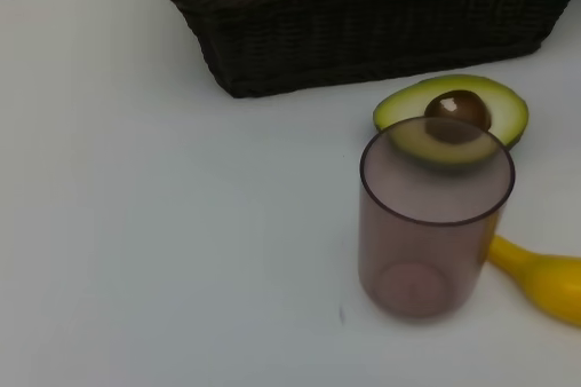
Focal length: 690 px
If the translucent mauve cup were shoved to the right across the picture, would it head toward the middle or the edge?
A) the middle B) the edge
B

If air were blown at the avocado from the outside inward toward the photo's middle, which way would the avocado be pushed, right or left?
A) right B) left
B

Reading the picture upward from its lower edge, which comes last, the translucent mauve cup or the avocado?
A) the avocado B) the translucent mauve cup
A

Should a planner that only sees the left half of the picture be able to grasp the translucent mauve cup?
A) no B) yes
A

